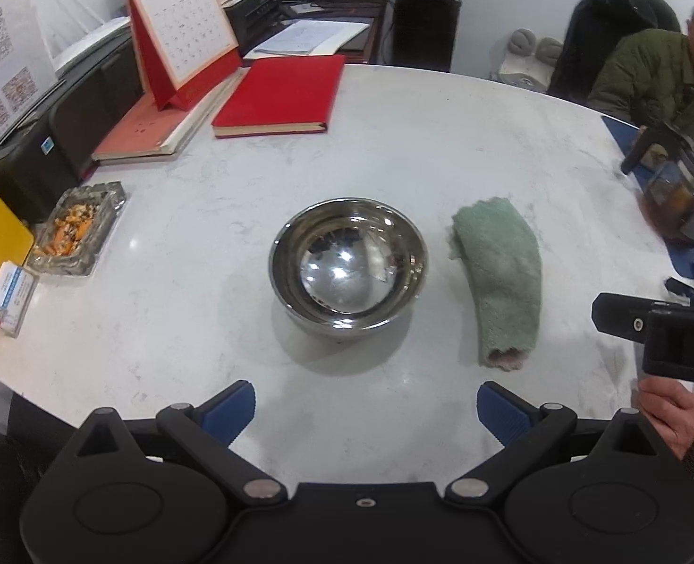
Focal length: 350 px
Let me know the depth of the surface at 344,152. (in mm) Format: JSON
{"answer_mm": 446}
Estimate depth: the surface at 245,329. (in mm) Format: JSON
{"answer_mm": 323}
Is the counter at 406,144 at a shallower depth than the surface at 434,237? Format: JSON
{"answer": false}
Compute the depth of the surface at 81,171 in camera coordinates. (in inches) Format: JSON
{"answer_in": 17.8}
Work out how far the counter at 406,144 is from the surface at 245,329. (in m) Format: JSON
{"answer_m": 0.321}
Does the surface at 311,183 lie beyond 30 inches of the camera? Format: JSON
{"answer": false}
